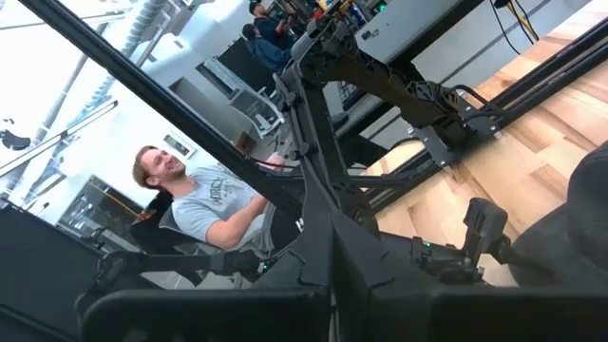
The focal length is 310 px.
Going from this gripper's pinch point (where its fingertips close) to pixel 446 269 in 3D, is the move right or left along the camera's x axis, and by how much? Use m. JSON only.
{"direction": "right", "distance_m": 0.143}

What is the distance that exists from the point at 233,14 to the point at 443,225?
4.802 meters

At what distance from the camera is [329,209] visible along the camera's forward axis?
330 millimetres

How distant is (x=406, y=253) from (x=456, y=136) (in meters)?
0.350

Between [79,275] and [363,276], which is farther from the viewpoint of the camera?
[79,275]

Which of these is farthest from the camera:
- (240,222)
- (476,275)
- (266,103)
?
(266,103)

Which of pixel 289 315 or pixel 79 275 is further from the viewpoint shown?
pixel 79 275

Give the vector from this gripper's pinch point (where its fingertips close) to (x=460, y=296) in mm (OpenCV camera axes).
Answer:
(8, -4, -73)

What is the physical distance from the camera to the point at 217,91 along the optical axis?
15.790 feet

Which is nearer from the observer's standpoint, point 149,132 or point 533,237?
point 533,237

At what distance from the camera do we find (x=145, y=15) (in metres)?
4.420

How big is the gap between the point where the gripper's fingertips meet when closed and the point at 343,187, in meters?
0.230

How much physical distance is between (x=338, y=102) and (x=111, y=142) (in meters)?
4.385

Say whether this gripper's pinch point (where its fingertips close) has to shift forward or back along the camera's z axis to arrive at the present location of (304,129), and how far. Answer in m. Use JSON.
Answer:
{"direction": "forward", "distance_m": 0.252}

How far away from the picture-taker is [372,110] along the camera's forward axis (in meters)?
0.949

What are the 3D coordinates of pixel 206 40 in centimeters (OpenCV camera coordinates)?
(-142.6, -201.2, 463.1)

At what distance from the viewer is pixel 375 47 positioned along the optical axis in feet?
3.323

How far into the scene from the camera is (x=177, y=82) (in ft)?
15.808

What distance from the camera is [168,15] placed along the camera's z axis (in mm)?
4502

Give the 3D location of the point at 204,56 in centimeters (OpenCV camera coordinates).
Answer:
(-147.9, -179.7, 471.3)

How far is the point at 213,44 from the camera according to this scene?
4649mm

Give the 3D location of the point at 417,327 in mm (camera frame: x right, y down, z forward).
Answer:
(16, 22, 43)

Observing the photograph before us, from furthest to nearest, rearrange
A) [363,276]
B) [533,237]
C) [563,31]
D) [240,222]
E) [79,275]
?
[79,275]
[240,222]
[563,31]
[533,237]
[363,276]

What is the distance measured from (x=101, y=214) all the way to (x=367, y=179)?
4.831 m

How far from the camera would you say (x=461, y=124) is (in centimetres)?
59.6

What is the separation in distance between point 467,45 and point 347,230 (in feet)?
10.204
